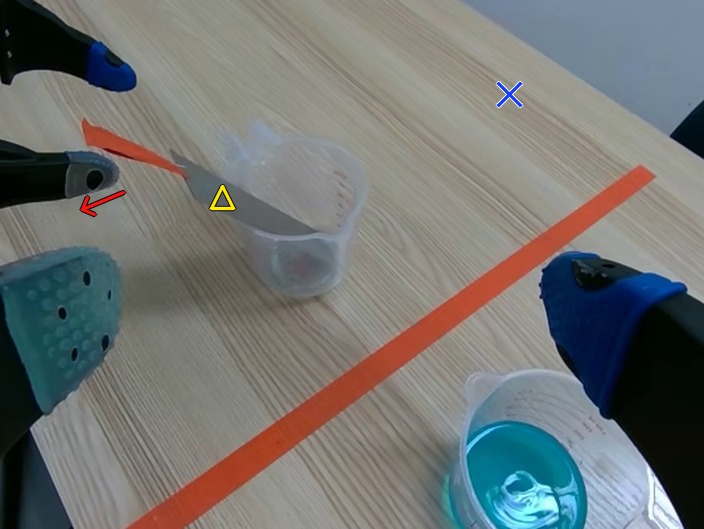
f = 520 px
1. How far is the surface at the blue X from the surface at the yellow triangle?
36.1 centimeters
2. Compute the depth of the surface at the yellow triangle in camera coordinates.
31.9 centimeters
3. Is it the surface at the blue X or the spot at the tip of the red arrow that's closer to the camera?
the spot at the tip of the red arrow
